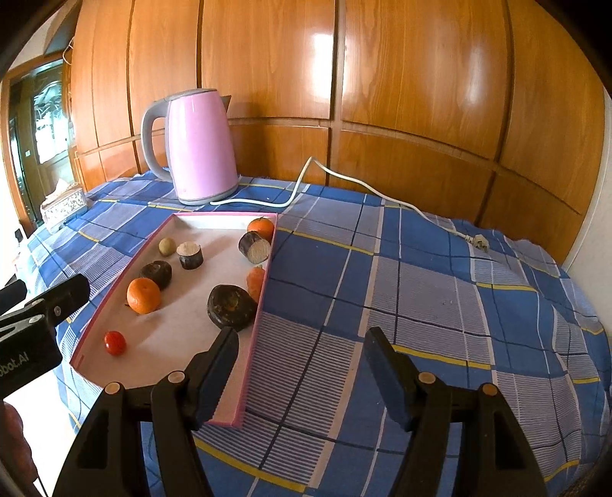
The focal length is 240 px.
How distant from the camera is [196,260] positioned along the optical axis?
284mm

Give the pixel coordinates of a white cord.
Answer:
(361, 183)

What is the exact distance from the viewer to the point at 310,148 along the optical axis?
1.633 ft

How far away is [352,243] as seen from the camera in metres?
0.356

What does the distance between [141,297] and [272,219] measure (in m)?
0.217

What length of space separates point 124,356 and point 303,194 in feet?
1.429

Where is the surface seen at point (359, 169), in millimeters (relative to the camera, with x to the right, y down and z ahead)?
(132, -220, 489)

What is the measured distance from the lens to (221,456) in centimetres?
12.7

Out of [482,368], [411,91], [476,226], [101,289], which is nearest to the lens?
[482,368]

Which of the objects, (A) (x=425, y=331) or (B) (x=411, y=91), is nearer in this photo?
(A) (x=425, y=331)

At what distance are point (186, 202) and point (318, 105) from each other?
0.353 meters

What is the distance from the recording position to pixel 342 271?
0.306 m

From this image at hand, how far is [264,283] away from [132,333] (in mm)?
161

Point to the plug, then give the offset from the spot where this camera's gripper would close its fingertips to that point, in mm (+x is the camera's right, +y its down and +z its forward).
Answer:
[480, 242], offset (341, -84, 223)

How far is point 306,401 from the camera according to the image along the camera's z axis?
17.1 cm

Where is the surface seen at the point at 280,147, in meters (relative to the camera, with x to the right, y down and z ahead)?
(-0.050, -0.288, 0.517)

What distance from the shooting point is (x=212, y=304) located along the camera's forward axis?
0.209 metres

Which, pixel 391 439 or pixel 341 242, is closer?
pixel 391 439

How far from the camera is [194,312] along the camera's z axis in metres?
0.233
